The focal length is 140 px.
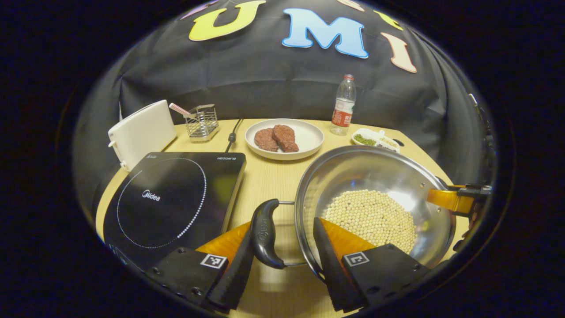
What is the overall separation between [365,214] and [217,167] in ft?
0.863

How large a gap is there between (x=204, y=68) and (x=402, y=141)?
0.895 meters

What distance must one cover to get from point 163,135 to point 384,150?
0.606 meters

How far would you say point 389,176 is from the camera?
22.4cm

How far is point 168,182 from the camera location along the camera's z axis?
0.576 feet

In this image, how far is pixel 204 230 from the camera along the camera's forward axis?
0.415 ft

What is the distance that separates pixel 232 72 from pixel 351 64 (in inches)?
18.56

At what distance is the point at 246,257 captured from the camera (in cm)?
8.3

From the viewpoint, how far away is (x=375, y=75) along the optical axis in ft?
1.265

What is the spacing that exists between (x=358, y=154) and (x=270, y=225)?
19.5cm

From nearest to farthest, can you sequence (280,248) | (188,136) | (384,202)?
(280,248), (384,202), (188,136)

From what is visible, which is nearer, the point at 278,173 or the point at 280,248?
the point at 280,248

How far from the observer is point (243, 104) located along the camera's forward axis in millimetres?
518

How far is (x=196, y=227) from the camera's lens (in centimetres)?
12.7

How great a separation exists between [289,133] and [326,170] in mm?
218

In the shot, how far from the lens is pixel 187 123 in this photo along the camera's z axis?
0.364m

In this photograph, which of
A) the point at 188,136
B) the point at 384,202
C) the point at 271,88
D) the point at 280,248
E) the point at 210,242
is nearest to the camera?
the point at 210,242

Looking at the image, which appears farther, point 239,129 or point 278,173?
point 239,129

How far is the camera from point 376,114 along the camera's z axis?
50.3 cm

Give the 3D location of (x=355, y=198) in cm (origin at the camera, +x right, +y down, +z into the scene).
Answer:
(12.9, 7.5, 21.9)

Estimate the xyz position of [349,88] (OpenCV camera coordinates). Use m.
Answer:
(0.202, -0.249, 0.340)

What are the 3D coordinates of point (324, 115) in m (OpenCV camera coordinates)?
(0.179, -0.225, 0.554)

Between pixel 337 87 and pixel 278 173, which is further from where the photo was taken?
pixel 337 87
